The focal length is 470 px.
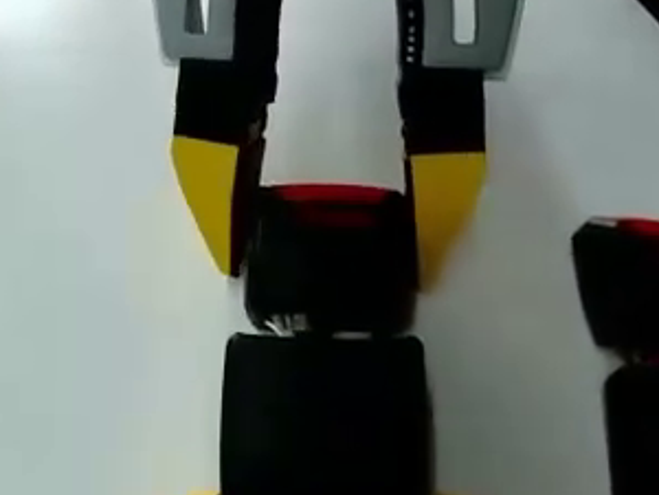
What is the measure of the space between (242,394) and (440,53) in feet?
0.322

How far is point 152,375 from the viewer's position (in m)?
0.138

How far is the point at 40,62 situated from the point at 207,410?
23.5 cm

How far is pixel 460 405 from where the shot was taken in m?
0.135

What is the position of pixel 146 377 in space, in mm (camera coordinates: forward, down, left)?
(138, 41, 59)

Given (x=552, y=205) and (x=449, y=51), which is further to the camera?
(x=552, y=205)

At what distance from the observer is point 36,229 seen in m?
0.166

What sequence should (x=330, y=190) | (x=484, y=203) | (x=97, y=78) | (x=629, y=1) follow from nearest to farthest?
(x=330, y=190) < (x=484, y=203) < (x=97, y=78) < (x=629, y=1)

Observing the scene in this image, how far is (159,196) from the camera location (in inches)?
6.84

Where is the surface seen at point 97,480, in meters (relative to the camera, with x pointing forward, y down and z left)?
(0.119, 0.072, 0.072)

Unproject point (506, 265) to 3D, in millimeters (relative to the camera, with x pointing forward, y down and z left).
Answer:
(160, 6, -64)

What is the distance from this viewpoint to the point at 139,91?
207mm

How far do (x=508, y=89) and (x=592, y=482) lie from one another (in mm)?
179

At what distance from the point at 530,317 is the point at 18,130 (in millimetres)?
251

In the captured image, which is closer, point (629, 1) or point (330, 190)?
point (330, 190)

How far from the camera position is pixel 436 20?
0.350 ft

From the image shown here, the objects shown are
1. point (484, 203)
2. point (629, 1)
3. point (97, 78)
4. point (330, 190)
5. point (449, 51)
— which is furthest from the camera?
point (629, 1)

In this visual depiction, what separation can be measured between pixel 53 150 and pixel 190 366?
13.0cm

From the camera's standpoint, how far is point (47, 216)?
0.169 m

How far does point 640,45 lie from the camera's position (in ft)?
0.826

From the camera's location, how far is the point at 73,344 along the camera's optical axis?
0.142m

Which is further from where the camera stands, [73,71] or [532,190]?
[73,71]

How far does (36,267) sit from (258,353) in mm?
110
